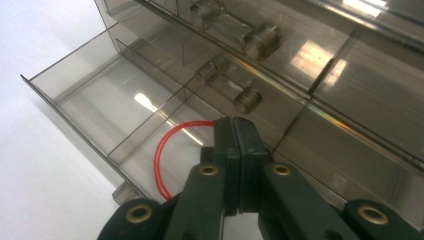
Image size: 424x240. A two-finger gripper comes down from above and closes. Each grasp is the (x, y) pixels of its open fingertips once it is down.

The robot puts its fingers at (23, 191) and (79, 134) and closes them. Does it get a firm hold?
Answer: No

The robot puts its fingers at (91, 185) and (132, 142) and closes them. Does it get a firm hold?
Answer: Yes

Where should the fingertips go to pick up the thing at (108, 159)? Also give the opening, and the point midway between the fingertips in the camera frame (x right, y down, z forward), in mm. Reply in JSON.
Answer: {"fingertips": [[91, 174], [123, 144]], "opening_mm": 26, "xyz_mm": [-66, 24, 138]}

